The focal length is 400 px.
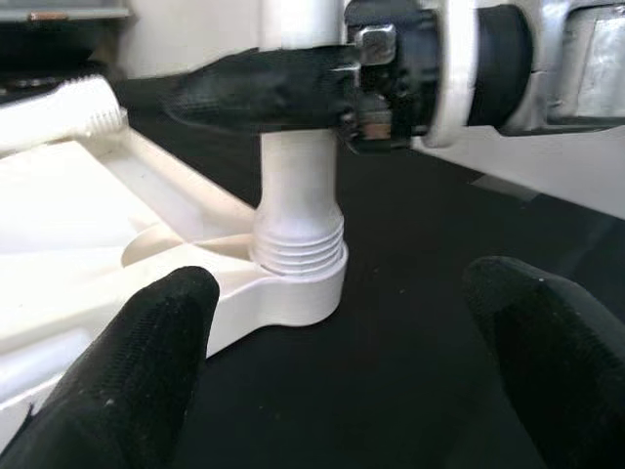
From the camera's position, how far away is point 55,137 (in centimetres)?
34.7

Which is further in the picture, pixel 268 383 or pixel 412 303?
pixel 412 303

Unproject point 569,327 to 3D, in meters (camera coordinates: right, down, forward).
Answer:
(0.042, 0.016, 0.067)

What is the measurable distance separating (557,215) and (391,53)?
0.315 metres

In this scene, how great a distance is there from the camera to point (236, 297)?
21.3cm

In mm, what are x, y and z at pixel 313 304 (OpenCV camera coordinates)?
(-1, 43, 236)

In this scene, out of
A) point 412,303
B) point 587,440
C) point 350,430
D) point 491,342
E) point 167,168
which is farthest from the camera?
point 167,168

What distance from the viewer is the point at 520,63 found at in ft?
0.491

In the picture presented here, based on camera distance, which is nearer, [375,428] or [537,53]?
[537,53]

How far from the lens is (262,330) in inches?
9.47

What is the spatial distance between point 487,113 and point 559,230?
0.252 metres

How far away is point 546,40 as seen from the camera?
0.144 meters

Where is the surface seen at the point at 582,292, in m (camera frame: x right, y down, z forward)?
(0.049, 0.011, 0.074)

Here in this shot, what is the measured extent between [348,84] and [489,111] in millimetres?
58

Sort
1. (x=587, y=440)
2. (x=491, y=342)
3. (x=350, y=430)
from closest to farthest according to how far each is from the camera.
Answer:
1. (x=587, y=440)
2. (x=491, y=342)
3. (x=350, y=430)

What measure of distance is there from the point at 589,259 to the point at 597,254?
0.014m

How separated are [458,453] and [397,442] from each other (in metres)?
0.026

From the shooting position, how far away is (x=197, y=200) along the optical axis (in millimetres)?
336

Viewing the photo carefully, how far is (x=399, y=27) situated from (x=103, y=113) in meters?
0.301

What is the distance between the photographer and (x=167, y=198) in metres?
0.345

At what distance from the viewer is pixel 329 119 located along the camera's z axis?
0.164 meters

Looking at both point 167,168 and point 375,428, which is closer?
point 375,428

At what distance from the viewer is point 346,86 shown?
156 mm
